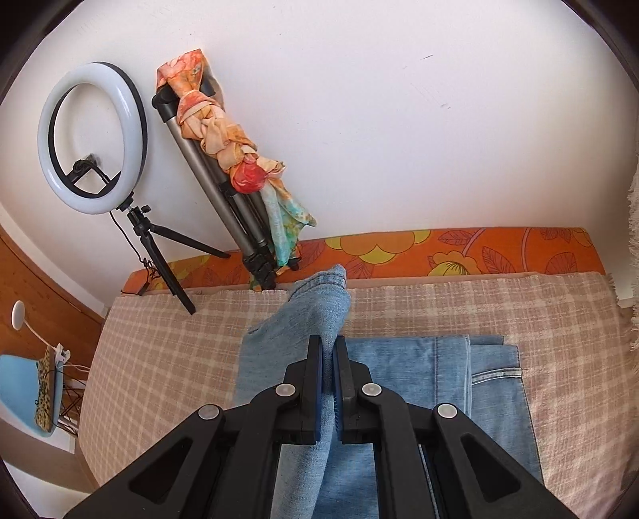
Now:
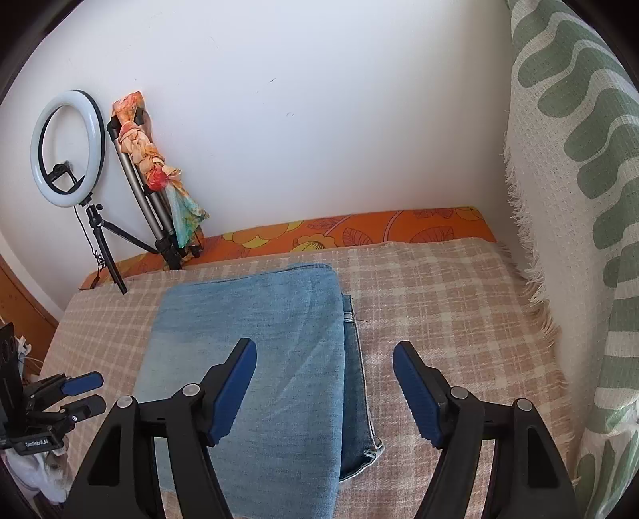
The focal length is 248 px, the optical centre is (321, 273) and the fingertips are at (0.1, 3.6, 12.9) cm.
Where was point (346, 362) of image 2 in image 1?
[517, 419]
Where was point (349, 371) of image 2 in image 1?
[520, 429]
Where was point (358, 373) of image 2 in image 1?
[528, 430]
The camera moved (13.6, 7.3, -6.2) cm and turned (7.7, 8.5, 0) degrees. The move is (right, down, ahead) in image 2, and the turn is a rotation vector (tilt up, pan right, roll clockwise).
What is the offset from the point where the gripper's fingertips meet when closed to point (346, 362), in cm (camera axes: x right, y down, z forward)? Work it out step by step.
In image 1: (517, 419)
Lens distortion: too large to triangulate
Depth ≈ 20.6 cm
Right of the camera ≈ 2.2 cm
Down from the camera ≈ 7.8 cm
Offset = (right, down, depth) − fingertips = (2.2, 7.8, 20.6) − (0.1, 3.6, 12.9) = (2.1, 4.2, 7.7) cm
Between the fingers? no
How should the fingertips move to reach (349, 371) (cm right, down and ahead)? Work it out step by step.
In image 1: (520, 429)
Lens distortion: too large to triangulate
Depth ≈ 19.8 cm
Right of the camera ≈ 2.4 cm
Down from the camera ≈ 8.3 cm
Offset = (right, down, depth) − fingertips = (2.4, 8.3, 19.8) − (0.1, 3.6, 12.9) = (2.3, 4.7, 6.9) cm
Between the fingers? no
